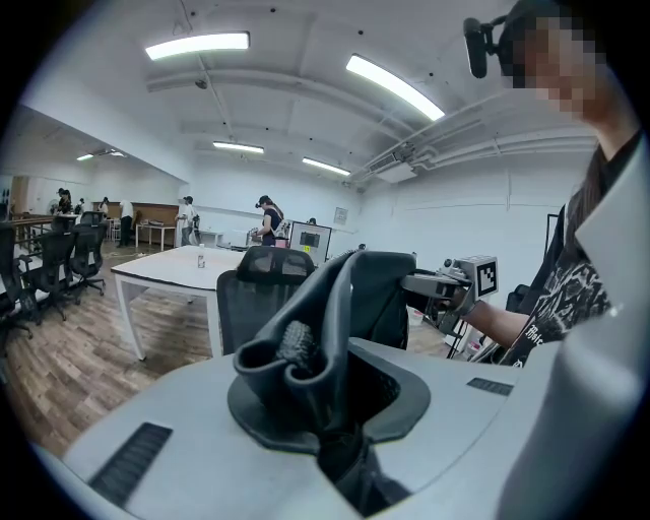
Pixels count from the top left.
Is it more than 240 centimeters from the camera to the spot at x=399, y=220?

yep

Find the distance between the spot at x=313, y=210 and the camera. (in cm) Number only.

503.8

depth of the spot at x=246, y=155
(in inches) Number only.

153.9

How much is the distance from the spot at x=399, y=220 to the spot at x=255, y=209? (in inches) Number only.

168.5

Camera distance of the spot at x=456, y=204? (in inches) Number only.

88.1

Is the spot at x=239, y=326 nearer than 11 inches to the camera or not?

nope

